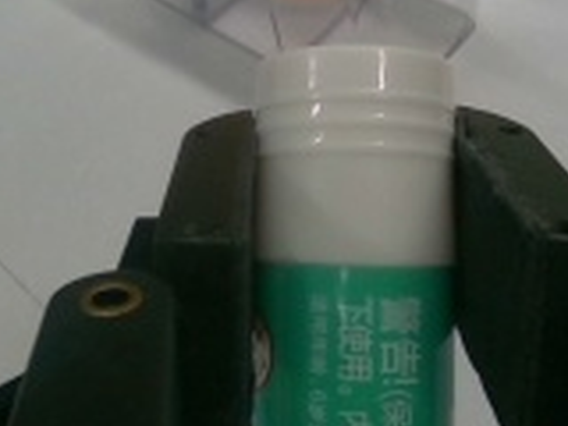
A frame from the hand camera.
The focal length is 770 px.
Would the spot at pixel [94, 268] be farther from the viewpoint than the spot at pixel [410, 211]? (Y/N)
Y
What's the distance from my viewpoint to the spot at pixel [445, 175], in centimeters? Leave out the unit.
9.3
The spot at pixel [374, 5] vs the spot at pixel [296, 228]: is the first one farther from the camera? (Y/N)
Y
